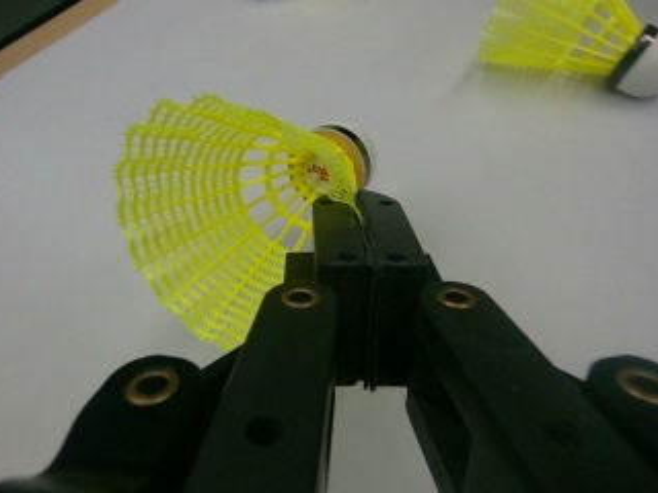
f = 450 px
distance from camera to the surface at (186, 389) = 6 centimetres
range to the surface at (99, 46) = 32 centimetres
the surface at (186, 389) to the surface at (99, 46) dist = 35 centimetres
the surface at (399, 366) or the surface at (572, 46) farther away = the surface at (572, 46)
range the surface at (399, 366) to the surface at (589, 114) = 18 centimetres
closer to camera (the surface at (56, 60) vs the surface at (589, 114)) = the surface at (589, 114)
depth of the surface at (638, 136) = 19 centimetres
